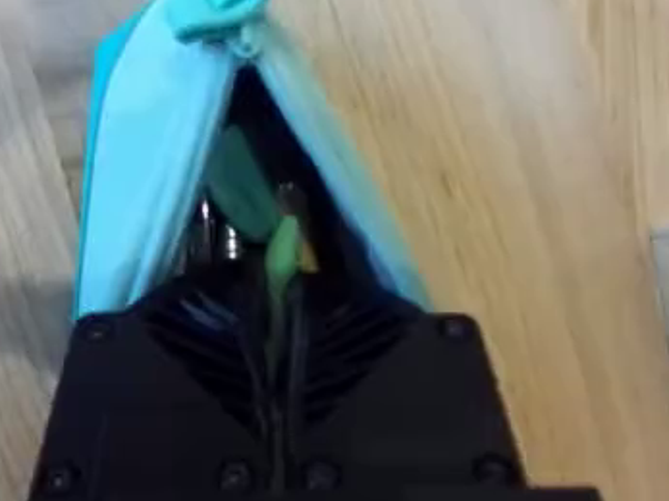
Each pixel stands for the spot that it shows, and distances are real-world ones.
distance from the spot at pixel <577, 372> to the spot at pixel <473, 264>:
6.5 cm.
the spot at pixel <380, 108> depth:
29.3 cm.
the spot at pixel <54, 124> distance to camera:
25.2 cm.
